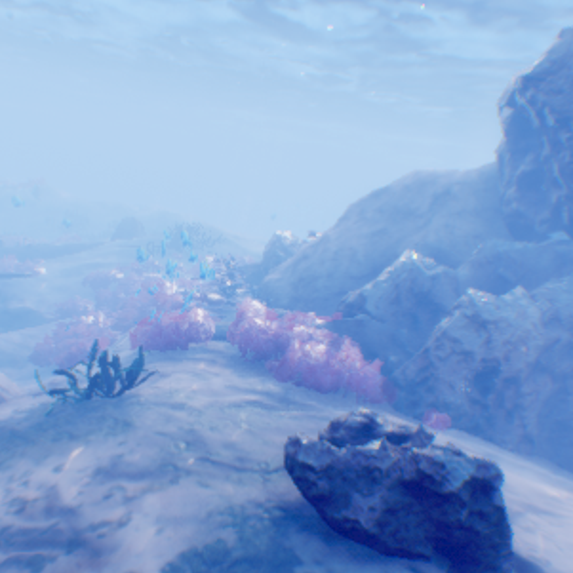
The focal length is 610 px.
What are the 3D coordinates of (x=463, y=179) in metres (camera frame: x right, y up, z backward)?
(3.96, 2.41, -14.97)

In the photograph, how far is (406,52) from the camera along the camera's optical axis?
101 feet

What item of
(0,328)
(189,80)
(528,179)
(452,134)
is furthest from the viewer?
(452,134)

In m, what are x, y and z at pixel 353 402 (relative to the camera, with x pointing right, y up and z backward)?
(1.00, -1.89, -9.93)

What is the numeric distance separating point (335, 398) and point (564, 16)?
63.4 feet

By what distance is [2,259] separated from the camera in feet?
79.5

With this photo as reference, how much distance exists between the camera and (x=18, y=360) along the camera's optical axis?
16.8 metres

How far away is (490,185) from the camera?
14829 millimetres

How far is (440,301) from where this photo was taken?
1256 centimetres

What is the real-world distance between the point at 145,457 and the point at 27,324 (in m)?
15.9

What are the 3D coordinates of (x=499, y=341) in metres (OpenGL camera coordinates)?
(3.49, -0.97, -10.80)

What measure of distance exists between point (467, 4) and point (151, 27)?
17147 millimetres

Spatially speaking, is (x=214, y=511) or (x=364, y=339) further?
(x=364, y=339)

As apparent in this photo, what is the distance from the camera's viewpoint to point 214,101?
57449 millimetres

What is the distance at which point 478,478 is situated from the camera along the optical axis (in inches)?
216

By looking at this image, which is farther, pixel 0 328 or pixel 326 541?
pixel 0 328

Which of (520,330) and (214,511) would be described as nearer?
(214,511)

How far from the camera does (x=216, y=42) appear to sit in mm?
34234

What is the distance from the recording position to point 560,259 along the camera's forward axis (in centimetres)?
1289

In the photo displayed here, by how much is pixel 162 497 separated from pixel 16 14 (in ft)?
120

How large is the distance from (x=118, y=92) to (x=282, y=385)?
191 feet

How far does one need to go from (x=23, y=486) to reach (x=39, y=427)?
1.74 meters

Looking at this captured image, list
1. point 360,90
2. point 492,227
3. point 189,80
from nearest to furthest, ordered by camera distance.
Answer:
point 492,227, point 360,90, point 189,80
